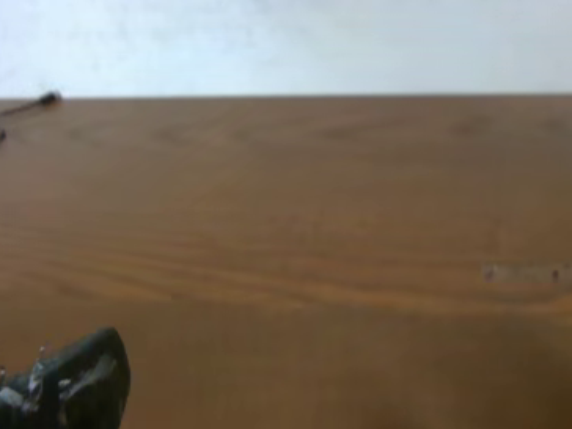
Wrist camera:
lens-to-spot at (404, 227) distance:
38.9cm
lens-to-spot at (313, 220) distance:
41.7cm
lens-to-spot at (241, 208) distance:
44.7cm
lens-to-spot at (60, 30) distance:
67.8cm
